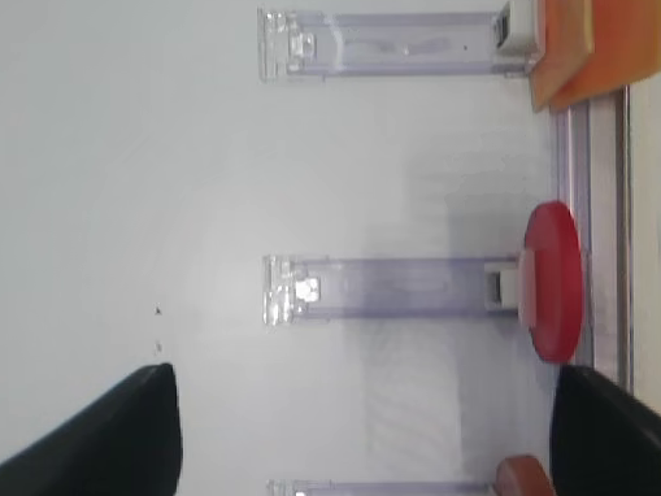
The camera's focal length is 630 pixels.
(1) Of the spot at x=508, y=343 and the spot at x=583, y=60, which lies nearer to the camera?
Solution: the spot at x=583, y=60
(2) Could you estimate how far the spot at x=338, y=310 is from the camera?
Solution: 36.7 centimetres
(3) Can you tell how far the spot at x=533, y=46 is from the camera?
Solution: 33.0 centimetres
